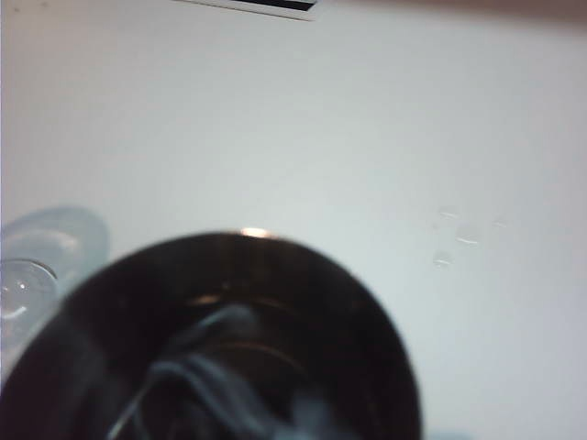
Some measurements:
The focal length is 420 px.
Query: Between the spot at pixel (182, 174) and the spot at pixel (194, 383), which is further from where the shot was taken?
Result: spot at pixel (182, 174)
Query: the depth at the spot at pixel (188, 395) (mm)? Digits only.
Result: 161
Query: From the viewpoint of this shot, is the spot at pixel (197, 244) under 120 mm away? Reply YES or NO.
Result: NO
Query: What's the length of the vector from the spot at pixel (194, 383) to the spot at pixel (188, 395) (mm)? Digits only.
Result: 5
